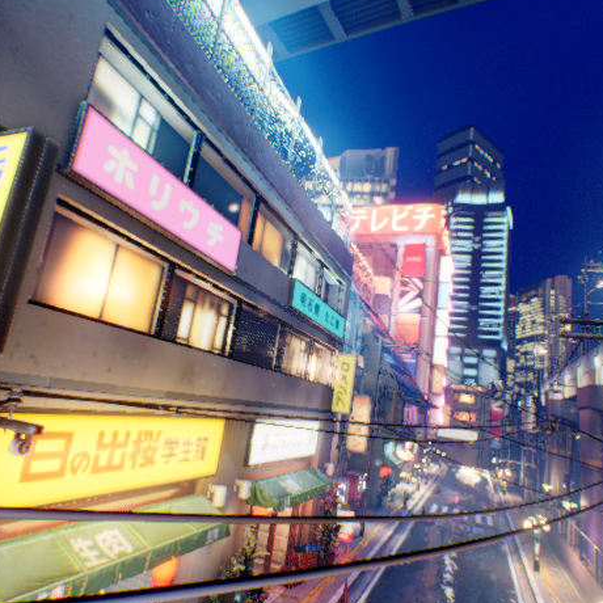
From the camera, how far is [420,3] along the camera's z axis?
20.0m

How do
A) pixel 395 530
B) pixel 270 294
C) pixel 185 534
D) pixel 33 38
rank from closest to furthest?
pixel 33 38 → pixel 185 534 → pixel 270 294 → pixel 395 530

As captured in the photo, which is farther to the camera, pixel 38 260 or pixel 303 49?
pixel 303 49

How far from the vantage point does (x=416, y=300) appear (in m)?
50.4

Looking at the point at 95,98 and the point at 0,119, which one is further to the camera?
the point at 95,98

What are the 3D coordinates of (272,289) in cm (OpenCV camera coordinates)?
(-85, -34, 1231)

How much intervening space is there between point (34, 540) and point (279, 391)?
7.80 m

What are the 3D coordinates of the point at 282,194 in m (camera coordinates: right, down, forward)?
(-0.55, -3.17, 12.65)

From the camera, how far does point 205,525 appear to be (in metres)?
8.63

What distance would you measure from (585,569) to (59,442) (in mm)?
20078

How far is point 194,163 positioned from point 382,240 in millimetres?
48160

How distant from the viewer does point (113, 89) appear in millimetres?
7726

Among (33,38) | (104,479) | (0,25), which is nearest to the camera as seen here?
(0,25)

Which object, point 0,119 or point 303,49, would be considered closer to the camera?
point 0,119

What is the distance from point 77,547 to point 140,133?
7.30m

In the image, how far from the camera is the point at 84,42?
254 inches

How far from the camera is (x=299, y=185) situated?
13766 mm

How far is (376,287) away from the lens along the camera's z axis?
5078 cm

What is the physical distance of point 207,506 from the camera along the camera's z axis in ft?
30.6

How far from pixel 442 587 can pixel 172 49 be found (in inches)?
754

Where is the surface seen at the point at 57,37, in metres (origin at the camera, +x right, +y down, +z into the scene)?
(-3.42, -3.69, 6.06)

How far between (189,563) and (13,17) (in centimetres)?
1055

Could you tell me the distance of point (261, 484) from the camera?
12.1m
